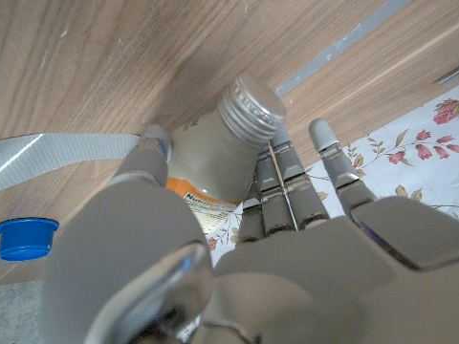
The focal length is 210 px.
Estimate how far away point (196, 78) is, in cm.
21.5
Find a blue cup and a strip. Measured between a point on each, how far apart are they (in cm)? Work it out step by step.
Blue cup: at (26, 237), depth: about 34.4 cm
Strip: at (21, 164), depth: about 22.5 cm
Gap in the image plane: about 15.0 cm
Depth gap = 34.4 - 22.5 = 11.9 cm
Straight-line distance = sqrt(gap in the image plane^2 + depth gap^2) = sqrt(15.0^2 + 11.9^2) = 19.1 cm
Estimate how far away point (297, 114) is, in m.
0.313
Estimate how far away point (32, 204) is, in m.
0.322
